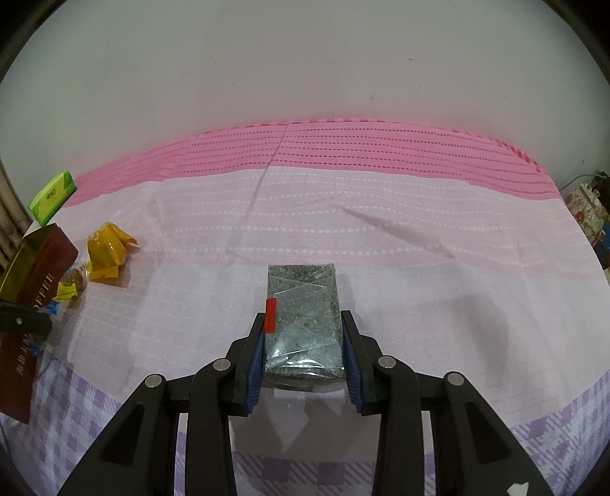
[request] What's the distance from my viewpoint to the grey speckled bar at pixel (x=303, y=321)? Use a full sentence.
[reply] From the lens, the grey speckled bar at pixel (x=303, y=321) is about 101 mm away.
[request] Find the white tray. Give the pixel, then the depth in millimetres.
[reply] I'd need a view that shows the white tray, and this one doesn't.
